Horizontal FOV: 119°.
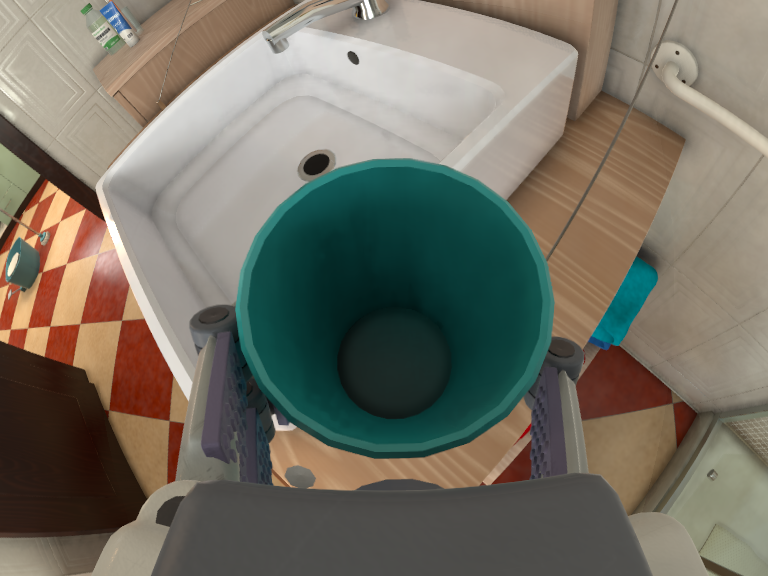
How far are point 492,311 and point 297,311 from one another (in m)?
0.062

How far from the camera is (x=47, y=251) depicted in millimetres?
2065

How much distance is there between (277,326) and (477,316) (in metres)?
0.069

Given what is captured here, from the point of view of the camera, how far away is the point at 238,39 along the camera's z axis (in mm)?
747

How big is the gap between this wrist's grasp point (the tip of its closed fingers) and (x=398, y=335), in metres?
0.044

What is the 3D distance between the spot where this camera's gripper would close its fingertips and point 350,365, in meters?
0.049

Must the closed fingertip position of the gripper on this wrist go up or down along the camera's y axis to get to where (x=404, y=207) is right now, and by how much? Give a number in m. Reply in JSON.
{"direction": "up", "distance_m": 0.036}

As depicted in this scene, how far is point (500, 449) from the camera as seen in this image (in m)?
0.306

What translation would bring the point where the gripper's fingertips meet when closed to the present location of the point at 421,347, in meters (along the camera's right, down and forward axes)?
(0.014, 0.016, 0.040)

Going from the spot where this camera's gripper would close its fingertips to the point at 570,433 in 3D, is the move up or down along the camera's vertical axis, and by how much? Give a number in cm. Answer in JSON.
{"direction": "down", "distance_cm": 2.0}

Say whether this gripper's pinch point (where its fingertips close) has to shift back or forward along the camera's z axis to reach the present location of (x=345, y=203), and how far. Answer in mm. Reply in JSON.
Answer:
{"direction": "back", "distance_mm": 29}

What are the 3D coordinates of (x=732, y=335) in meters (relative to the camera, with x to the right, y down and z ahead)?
(0.730, 0.099, 0.526)

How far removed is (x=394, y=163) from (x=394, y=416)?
0.113 meters

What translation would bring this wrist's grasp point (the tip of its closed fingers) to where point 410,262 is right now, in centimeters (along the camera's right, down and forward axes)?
(0.6, -2.1, 0.6)

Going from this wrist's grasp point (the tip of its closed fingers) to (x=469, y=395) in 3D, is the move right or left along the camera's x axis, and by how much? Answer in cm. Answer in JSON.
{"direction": "right", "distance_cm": 2.2}

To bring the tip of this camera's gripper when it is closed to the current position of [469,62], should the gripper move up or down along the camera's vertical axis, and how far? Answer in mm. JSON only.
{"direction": "up", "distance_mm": 235}

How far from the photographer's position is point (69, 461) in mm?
917

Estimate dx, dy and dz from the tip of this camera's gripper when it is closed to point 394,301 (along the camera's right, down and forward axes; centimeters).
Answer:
(0.1, -0.5, 4.1)

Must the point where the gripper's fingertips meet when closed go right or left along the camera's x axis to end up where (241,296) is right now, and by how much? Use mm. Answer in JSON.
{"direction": "left", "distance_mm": 36}

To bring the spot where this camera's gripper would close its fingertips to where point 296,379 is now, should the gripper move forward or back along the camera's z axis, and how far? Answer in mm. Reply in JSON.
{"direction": "back", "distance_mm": 37}
